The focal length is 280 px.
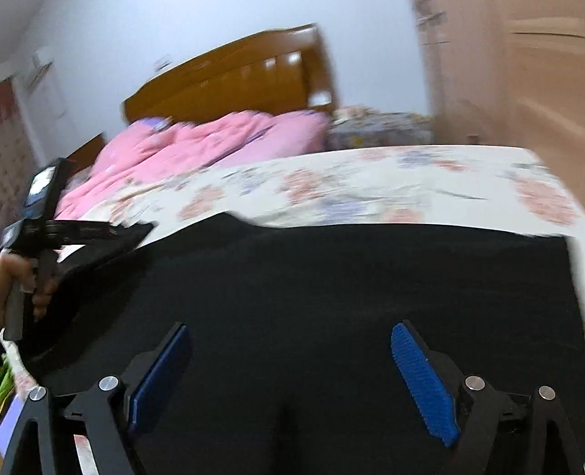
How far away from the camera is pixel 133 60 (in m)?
1.772

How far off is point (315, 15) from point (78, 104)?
2671 millimetres

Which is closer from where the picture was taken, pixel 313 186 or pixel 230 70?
pixel 313 186

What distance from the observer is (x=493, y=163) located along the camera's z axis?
340 millimetres

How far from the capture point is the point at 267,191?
43.2cm

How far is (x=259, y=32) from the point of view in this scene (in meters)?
1.424

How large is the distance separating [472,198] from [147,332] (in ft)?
1.258

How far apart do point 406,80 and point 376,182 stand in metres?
1.487

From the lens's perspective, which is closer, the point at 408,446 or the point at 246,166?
the point at 408,446

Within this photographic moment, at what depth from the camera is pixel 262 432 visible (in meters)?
0.136

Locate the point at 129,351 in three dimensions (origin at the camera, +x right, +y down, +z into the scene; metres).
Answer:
(-0.153, 0.104, 0.212)

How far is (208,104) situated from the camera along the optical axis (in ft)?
5.611

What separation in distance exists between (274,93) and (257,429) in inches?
68.27

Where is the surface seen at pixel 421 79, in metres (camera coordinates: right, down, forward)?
(0.778, -0.969, 1.371)

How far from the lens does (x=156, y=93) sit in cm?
182.1

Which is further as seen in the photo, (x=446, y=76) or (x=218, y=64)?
(x=218, y=64)

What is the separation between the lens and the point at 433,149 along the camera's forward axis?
412mm

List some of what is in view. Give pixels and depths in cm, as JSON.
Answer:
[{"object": "floral bed sheet", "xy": [381, 178], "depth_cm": 37.3}]
